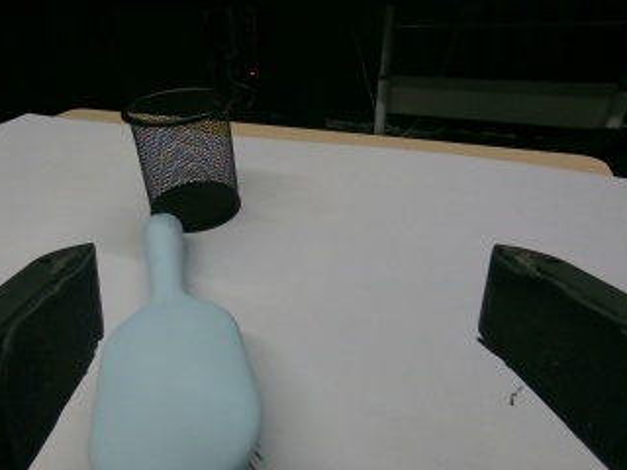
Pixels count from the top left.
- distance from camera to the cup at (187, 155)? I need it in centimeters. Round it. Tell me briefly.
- The camera sees the cup at (187, 155) at a depth of 32 centimeters.
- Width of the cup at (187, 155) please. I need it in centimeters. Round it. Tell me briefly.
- The cup at (187, 155) has a width of 7 centimeters.
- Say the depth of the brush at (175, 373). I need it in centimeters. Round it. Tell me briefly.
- Measured from the camera, the brush at (175, 373) is 20 centimeters away.
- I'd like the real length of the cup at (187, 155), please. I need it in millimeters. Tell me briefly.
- The true length of the cup at (187, 155), not its pixel size, is 124 millimeters.
